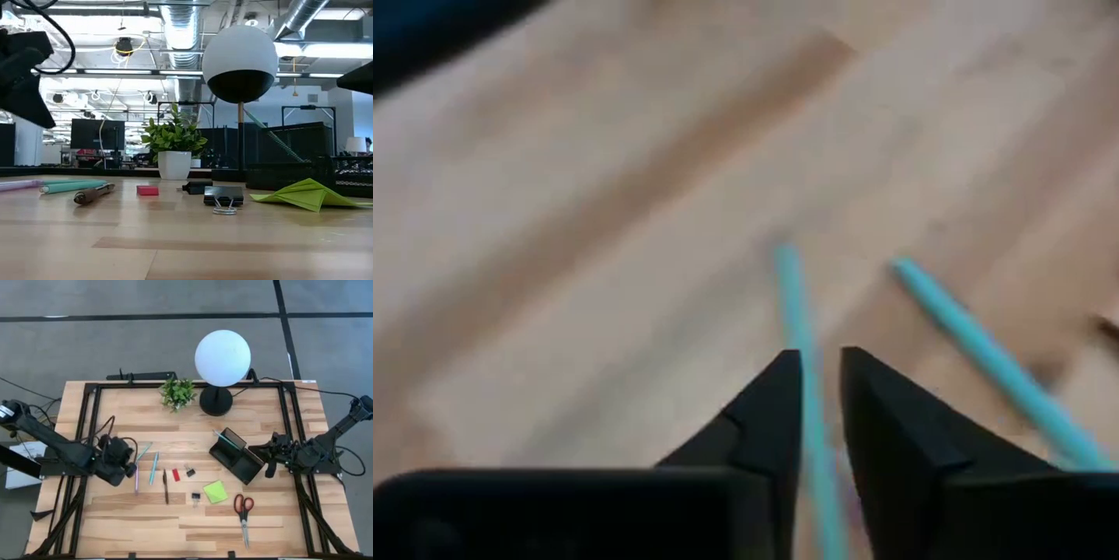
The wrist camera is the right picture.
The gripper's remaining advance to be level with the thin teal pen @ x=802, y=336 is 97mm.
